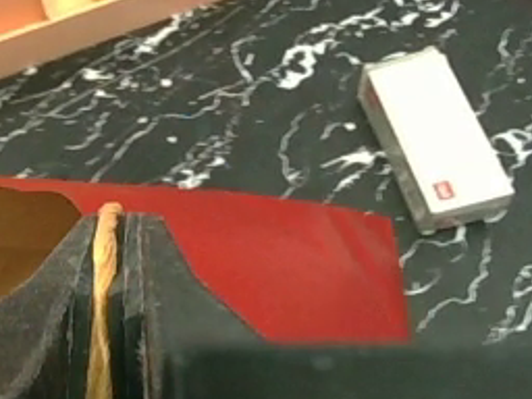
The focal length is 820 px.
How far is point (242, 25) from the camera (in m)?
0.624
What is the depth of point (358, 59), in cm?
60.4
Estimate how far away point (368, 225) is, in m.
0.527
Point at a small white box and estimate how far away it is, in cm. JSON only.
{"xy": [451, 175], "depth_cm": 51.2}
